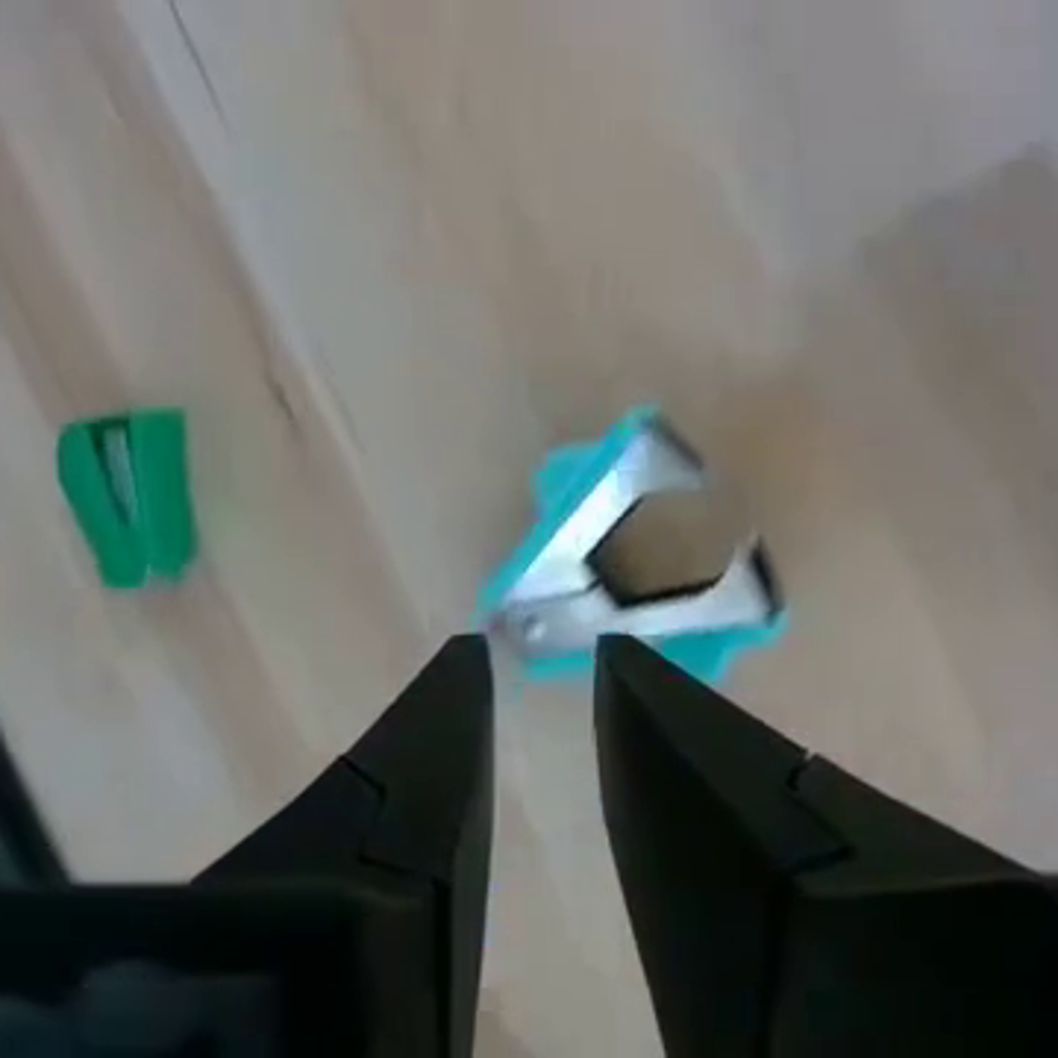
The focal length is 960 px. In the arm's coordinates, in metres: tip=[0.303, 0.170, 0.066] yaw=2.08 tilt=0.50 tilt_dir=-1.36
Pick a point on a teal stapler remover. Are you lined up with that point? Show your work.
Teal stapler remover: pixel (559, 621)
Going straight down, the gripper lands at: (715, 555)
Offset right in the picture ~ -0.026 m
Offset up in the picture ~ -0.013 m
Picture right, in the arm's axes = (cos(yaw), sin(yaw)) = (cos(2.08), sin(2.08)) = (-0.487, 0.873)
Picture up, in the arm's axes = (-sin(yaw), cos(yaw)) = (-0.873, -0.487)
Move = offset right * picture right + offset up * picture up = -0.026 * (-0.487, 0.873) + (-0.013) * (-0.873, -0.487) = (0.024, -0.016) m
Target = tip + move = (0.303, 0.170) + (0.024, -0.016) = (0.327, 0.154) m
Length of the move = sqrt(0.024**2 + (-0.016)**2) = 0.029 m
Lined up (within 0.02 m)? 0.029 >= 0.02, so no
